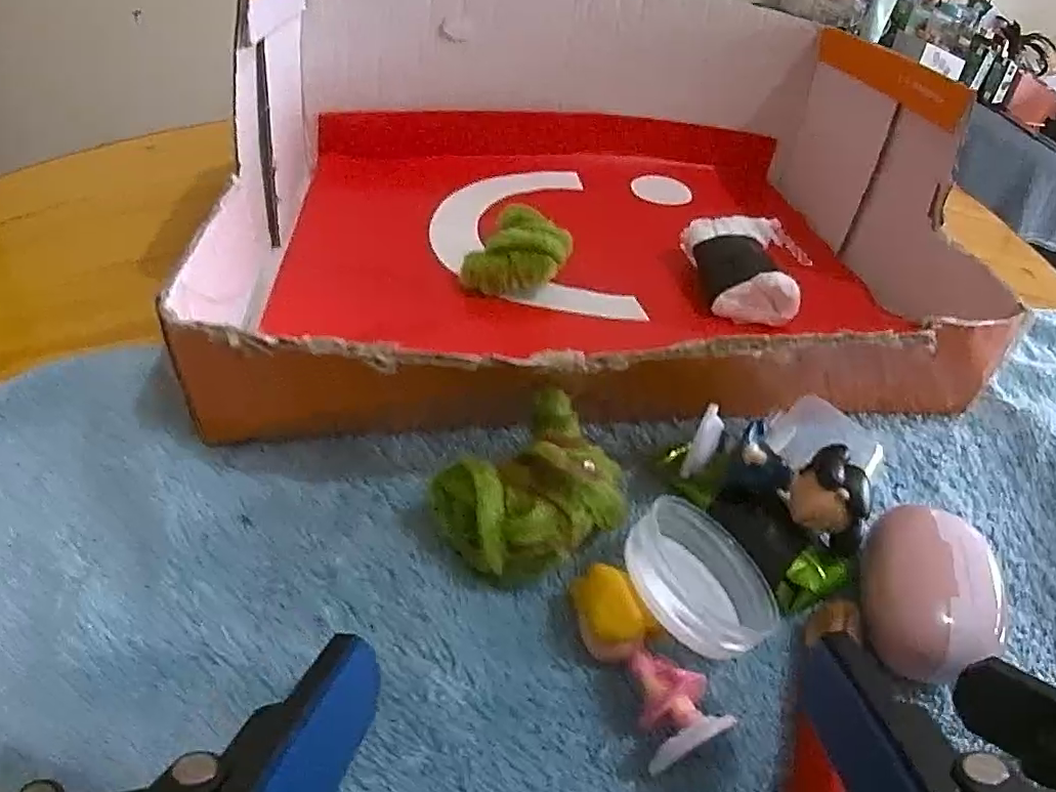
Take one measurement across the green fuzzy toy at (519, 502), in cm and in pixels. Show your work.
Real size ≈ 4.0 cm
Edge pixels: (456, 550), (596, 447)
Size in pixels = √((596 - 456)² + (550 - 447)²) = 174 px
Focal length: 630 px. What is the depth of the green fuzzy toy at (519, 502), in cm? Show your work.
Distance from the camera = focal length · real size / size in pixels = 630 · 4.0 / 174 = 14.5 cm
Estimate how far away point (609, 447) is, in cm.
18.0
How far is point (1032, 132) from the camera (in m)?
0.89
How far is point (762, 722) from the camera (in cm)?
13.3
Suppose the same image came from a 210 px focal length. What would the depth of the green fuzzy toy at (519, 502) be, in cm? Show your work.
Distance from the camera = focal length · real size / size in pixels = 210 · 4.0 / 174 = 4.8 cm
